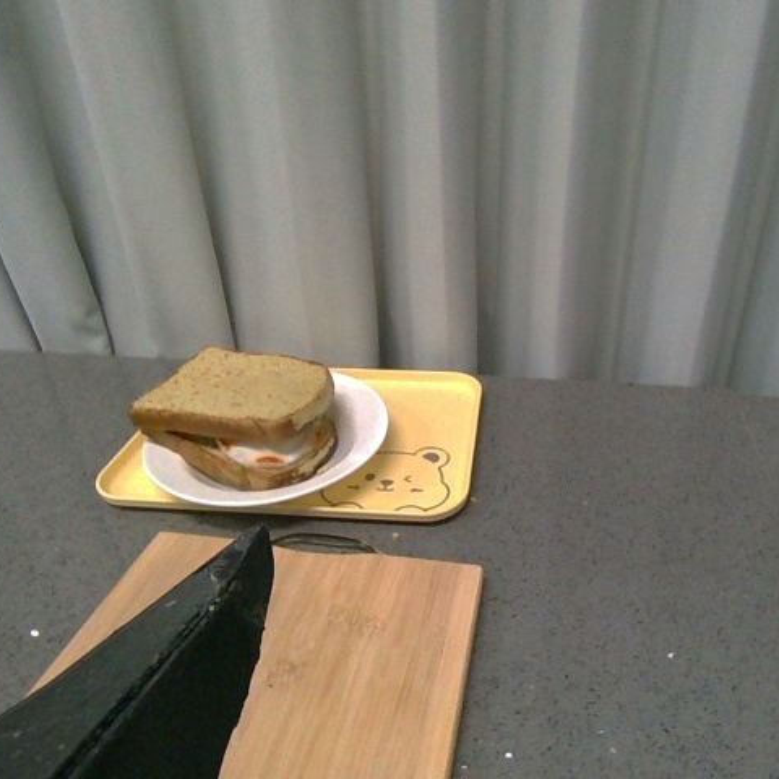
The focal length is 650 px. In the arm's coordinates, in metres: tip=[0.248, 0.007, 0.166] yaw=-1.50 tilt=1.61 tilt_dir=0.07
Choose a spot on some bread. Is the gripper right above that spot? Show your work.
Bread: at (241, 414)
Going straight down, the gripper lands: below the image
Offset right in the image ≈ -0.187 m
Offset up in the image ≈ 0.345 m
Image right, in the arm's axes = (cos(yaw), sin(yaw)) = (cos(-1.50), sin(-1.50)) = (0.071, -0.997)
Image up, in the arm's axes = (-sin(yaw), cos(yaw)) = (0.997, 0.071)
Move = offset right × image right + offset up × image up = -0.187 × (0.071, -0.997) + 0.345 × (0.997, 0.071) = (0.331, 0.211) m
Target = tip + move = (0.248, 0.007) + (0.331, 0.211) = (0.579, 0.218) m
Length of the move = √(0.331² + 0.211²) = 0.393 m
Lined up (within 0.02 m)? 0.393 ≥ 0.02, so no
